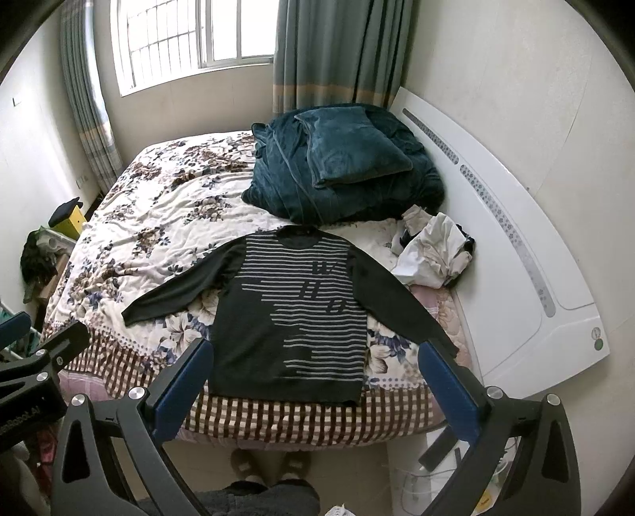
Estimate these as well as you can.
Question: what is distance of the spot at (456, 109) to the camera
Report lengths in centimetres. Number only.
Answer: 86

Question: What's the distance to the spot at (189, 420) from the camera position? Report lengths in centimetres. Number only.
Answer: 52

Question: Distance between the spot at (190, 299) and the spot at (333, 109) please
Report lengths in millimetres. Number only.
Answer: 1219

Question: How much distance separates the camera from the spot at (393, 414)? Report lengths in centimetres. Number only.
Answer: 59

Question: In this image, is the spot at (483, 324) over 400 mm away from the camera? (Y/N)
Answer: Y

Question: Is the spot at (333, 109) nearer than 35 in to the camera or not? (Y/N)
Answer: N

